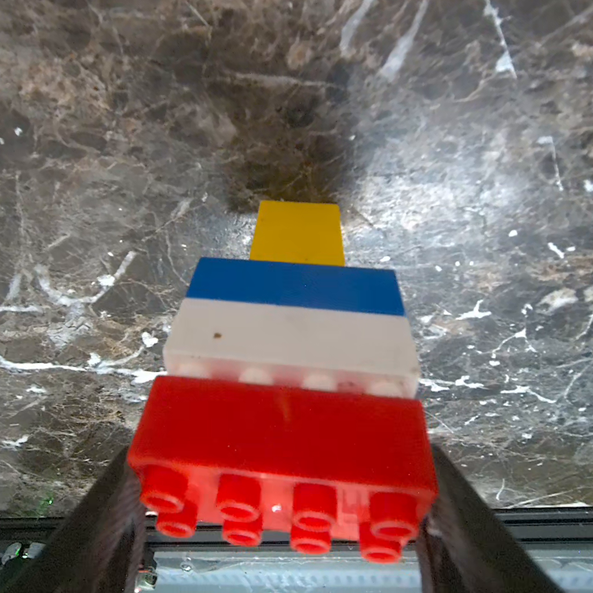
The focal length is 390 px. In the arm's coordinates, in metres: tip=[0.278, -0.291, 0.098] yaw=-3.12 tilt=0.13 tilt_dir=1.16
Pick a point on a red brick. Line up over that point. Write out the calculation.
Red brick: at (281, 438)
Going straight down, the gripper lands at: (278, 471)
Error right in the image ≈ 0.000 m
Error up in the image ≈ 0.018 m
Image right, in the arm's axes = (cos(yaw), sin(yaw)) = (cos(-3.12), sin(-3.12)) = (-1.000, -0.022)
Image up, in the arm's axes = (-sin(yaw), cos(yaw)) = (0.022, -1.000)
Move = error right · image right + error up · image up = 0.000 · (-1.000, -0.022) + 0.018 · (0.022, -1.000) = (0.000, -0.018) m
Target = tip + move = (0.278, -0.291) + (0.000, -0.018) = (0.278, -0.309) m
Length of the move = √(0.000² + (-0.018)²) = 0.018 m
Lined up already (within 0.02 m)? 0.018 < 0.02, so yes
